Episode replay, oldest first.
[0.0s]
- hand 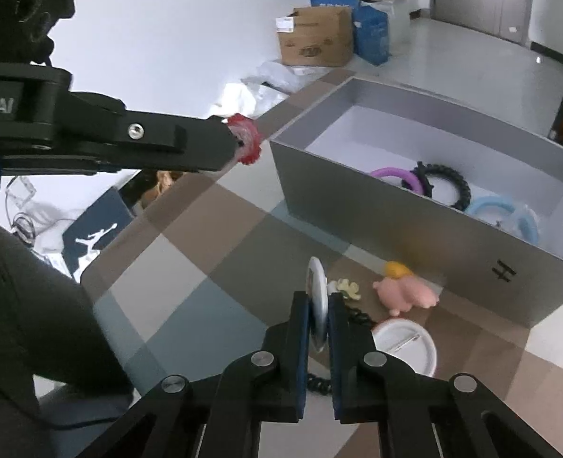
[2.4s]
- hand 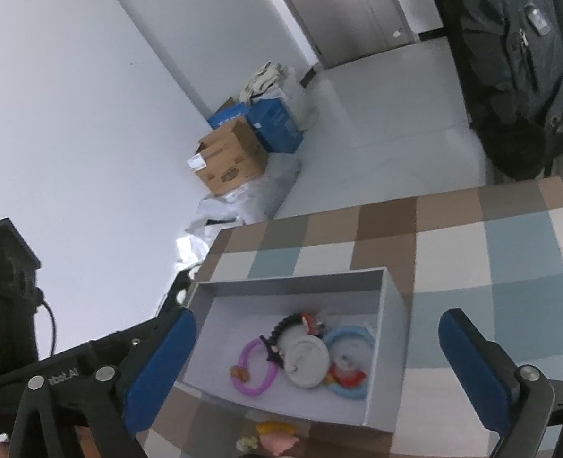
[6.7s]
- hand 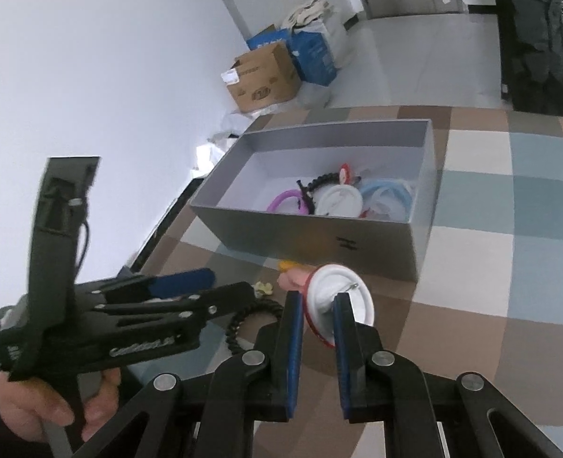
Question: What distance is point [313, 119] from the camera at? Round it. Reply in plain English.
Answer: I'd estimate 0.37 metres.

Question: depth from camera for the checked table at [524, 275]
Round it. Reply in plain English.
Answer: Depth: 0.14 metres.

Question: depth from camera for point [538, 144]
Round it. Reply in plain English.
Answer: It's roughly 0.18 metres from the lens.

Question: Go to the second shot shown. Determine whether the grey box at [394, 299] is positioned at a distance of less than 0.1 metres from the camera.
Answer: no

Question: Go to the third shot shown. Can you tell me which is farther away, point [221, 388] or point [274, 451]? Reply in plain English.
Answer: Point [274, 451] is the more distant one.

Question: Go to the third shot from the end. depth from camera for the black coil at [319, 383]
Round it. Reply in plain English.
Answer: Depth: 0.13 metres.

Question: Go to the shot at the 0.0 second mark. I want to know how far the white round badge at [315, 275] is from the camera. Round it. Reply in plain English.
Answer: Somewhere near 0.11 metres.

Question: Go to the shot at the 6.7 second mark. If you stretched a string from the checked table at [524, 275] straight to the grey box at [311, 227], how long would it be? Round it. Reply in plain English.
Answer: ~0.15 metres

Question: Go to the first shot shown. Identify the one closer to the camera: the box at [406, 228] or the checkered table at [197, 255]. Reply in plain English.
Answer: Closer: the box

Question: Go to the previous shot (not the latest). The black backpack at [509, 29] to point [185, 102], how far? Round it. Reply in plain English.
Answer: They're about 1.32 metres apart.

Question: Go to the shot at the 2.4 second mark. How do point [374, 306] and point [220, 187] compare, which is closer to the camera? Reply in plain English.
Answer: Point [374, 306] is closest.

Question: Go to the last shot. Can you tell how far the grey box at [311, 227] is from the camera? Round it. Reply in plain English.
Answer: Depth: 0.18 metres.

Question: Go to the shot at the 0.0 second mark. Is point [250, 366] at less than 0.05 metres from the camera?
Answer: no

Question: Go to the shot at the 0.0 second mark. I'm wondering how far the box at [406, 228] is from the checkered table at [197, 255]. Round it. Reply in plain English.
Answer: 0.14 metres

